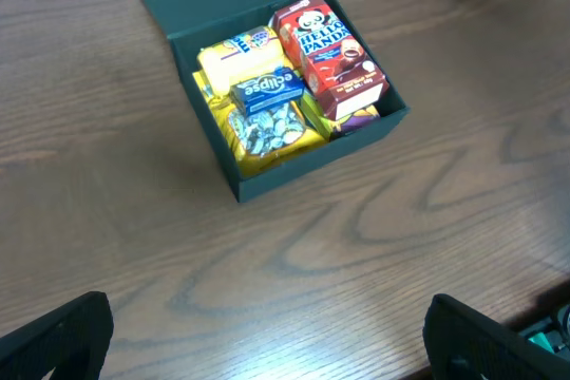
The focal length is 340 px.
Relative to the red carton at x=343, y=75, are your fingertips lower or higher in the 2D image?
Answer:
The fingertips are lower in the 2D image.
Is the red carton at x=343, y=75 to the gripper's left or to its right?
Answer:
Right!
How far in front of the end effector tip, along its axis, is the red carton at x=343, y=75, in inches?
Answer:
12 inches along the approach axis.
